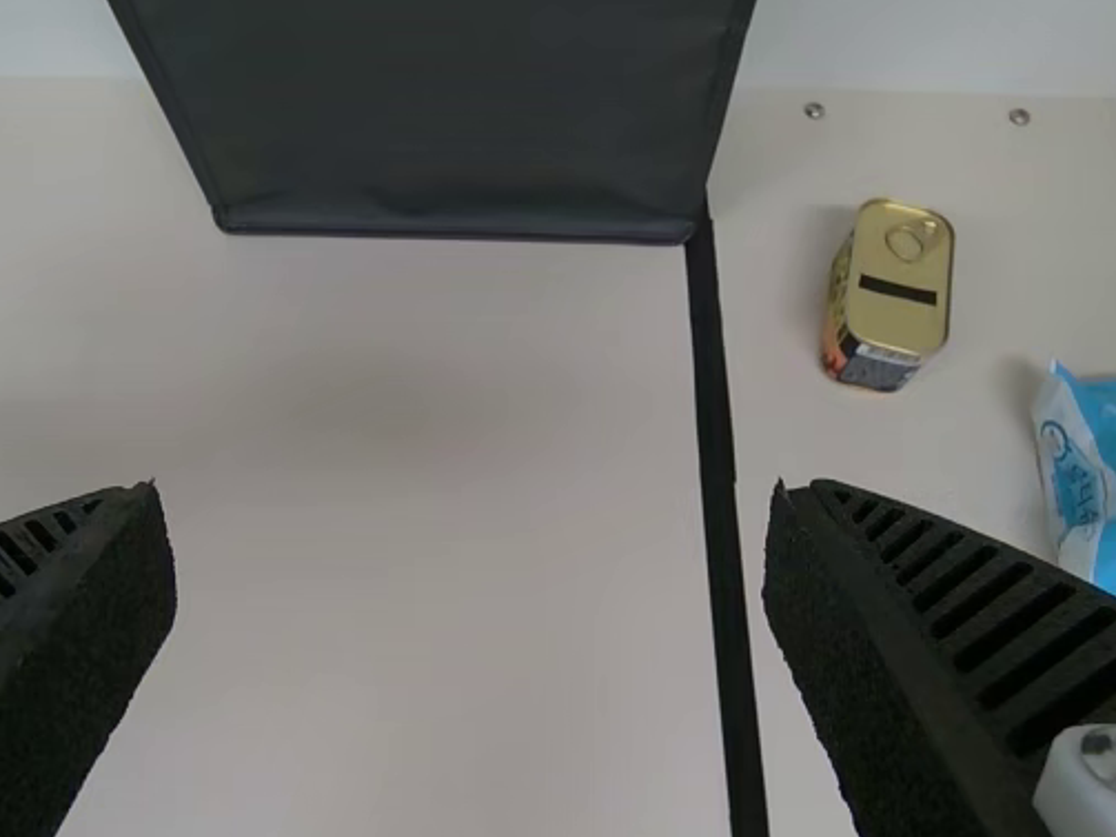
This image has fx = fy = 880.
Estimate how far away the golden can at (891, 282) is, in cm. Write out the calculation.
True span ≈ 10.8 cm
Opposite edges: (879, 390), (901, 205)
Span in pixels = √((901 - 879)² + (390 - 205)²) = 186 px
Distance from the camera = focal length × true span / span in pixels = 880 × 10.8 / 186 = 51.1 cm
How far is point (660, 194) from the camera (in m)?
0.503
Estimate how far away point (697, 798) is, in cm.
40.6
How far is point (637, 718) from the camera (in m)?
0.421
